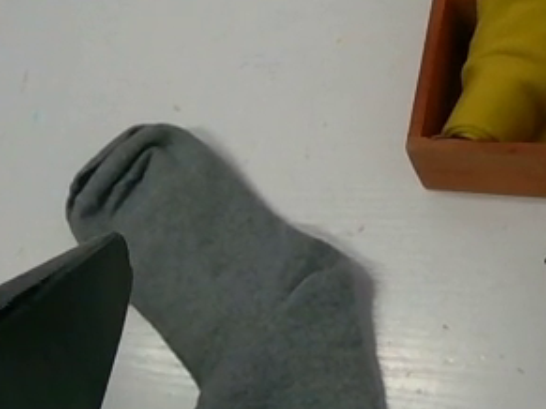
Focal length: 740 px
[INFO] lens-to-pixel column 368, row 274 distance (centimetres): 36.8
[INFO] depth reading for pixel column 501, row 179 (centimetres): 33.9
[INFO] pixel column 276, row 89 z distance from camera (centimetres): 43.3
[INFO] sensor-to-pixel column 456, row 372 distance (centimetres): 33.4
